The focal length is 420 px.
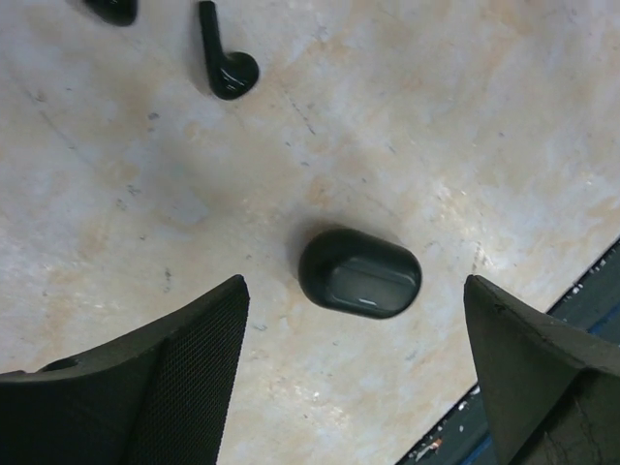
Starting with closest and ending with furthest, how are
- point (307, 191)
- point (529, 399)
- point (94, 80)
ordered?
1. point (529, 399)
2. point (94, 80)
3. point (307, 191)

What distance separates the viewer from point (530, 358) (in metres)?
0.090

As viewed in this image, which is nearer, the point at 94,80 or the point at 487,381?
the point at 487,381

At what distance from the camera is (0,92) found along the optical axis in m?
0.137

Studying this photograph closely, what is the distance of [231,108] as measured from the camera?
0.161m

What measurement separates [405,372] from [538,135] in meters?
0.165

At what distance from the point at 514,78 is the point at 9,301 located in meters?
0.238

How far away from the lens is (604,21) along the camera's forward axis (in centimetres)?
20.4

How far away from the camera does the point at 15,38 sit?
5.23 inches

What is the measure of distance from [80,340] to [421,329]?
17.8 centimetres

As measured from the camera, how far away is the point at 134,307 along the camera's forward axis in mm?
182

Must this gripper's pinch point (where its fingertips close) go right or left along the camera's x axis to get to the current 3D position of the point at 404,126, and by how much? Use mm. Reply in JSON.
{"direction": "right", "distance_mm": 27}

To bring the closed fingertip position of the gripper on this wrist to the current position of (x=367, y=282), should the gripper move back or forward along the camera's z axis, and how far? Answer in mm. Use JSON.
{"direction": "forward", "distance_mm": 42}

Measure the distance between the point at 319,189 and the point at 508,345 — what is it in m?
0.108

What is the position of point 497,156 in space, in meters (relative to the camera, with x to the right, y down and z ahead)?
(0.101, -0.041, 0.216)

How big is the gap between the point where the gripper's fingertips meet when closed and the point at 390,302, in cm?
5.7

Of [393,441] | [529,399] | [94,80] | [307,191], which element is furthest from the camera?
[393,441]

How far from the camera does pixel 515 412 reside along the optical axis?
0.319 ft

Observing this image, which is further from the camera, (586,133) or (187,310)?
(586,133)

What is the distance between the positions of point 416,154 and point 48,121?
0.478 feet

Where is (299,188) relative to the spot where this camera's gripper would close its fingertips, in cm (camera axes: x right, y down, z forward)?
(-2.1, -3.9, 3.6)

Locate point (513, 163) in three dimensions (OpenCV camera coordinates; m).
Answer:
(0.114, -0.039, 0.222)

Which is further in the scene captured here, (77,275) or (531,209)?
(531,209)

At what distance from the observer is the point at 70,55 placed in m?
0.139

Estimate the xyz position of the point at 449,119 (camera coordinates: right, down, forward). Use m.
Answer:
(0.068, -0.055, 0.196)

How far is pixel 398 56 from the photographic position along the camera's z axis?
0.572ft

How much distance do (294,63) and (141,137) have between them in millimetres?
62
